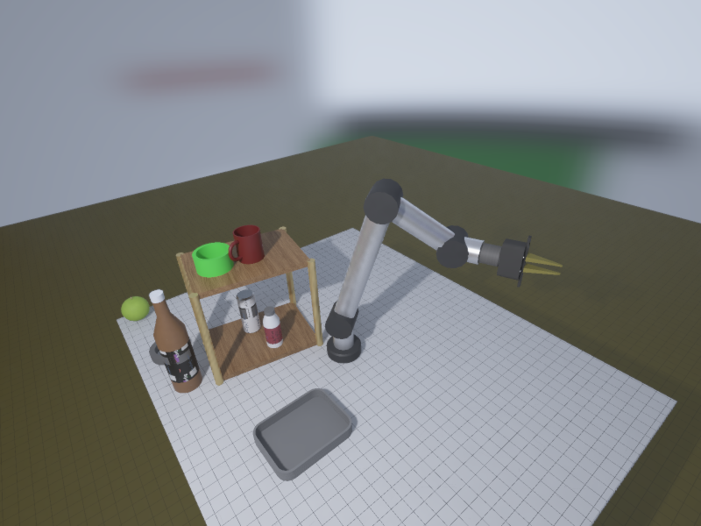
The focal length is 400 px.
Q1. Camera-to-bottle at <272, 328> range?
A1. About 113.3 cm

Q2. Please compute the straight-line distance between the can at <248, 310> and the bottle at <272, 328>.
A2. About 10.4 cm

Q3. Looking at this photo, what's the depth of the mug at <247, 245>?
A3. About 101.5 cm

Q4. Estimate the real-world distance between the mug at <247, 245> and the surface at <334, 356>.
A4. About 39.3 cm

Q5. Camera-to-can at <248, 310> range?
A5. About 118.2 cm

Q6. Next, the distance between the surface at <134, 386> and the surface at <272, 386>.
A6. About 167.8 cm

